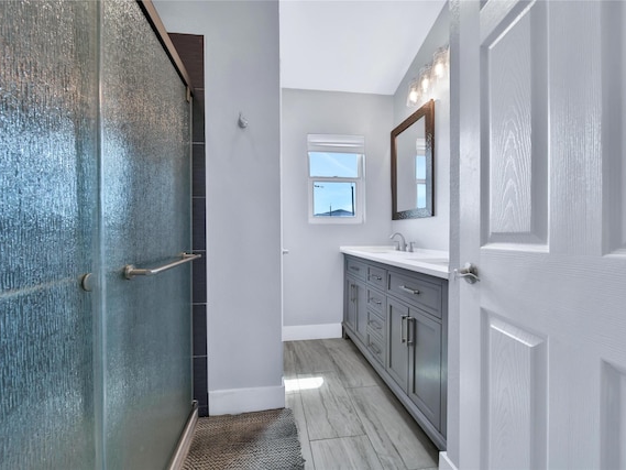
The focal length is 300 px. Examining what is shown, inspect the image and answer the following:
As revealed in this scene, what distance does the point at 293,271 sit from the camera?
297 centimetres

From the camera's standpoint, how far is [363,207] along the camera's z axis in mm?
3079

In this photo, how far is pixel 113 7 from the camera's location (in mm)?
826

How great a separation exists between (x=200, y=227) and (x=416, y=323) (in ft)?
4.23

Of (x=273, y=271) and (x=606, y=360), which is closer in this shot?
(x=606, y=360)

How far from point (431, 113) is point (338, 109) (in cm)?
95

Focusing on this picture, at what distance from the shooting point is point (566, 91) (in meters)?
0.62

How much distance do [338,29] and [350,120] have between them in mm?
801

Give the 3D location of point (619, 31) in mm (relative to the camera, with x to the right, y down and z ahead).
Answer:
(513, -341, 530)

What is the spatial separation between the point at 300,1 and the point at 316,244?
1.96 metres

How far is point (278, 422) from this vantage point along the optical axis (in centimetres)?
165

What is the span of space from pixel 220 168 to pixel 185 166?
0.21m

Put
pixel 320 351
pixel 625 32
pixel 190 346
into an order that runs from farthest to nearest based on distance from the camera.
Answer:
pixel 320 351, pixel 190 346, pixel 625 32

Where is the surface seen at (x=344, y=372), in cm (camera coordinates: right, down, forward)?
(23, 103, 229)

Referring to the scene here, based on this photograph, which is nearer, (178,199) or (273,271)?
(178,199)

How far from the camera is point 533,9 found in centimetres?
71

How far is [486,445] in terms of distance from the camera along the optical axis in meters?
0.87

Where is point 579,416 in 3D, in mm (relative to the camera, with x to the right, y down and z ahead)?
(499, 341, 591)

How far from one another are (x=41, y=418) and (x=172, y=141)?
1.10m

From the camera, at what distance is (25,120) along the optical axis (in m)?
0.52

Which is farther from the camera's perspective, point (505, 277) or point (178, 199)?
point (178, 199)

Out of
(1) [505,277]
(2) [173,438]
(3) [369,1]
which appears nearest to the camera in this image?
(1) [505,277]

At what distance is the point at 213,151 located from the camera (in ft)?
5.62
